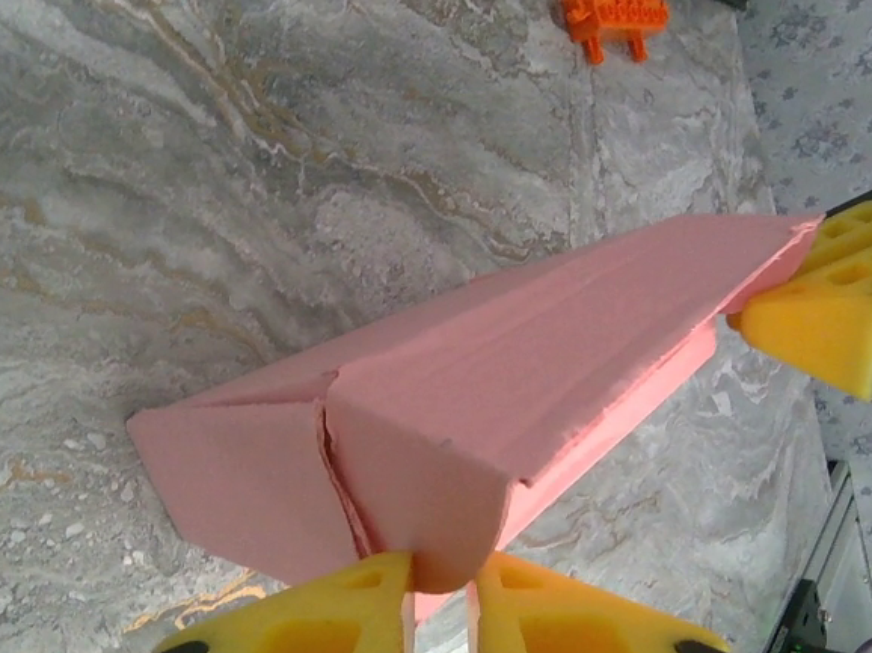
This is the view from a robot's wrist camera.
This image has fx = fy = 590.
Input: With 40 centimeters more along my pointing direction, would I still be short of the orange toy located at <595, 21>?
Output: Nope.
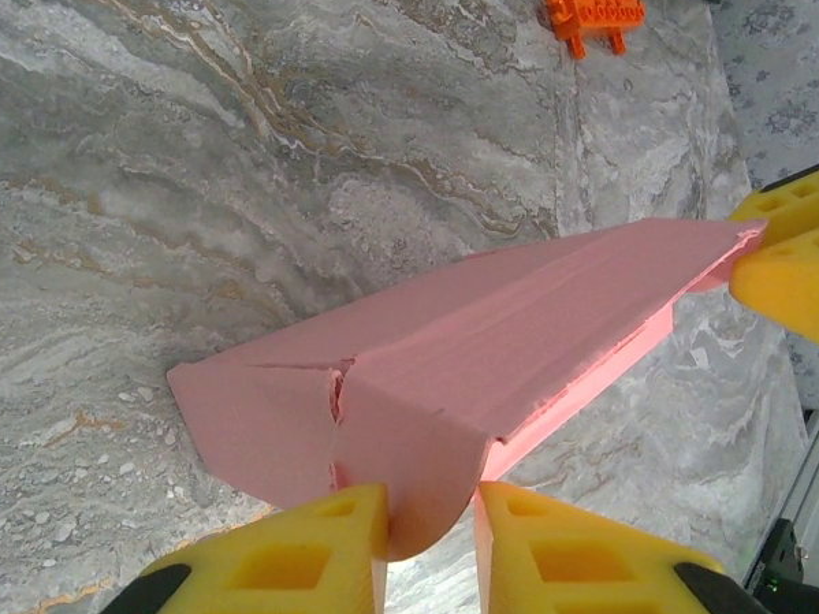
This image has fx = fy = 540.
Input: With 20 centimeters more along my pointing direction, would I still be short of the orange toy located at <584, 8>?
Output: Yep.
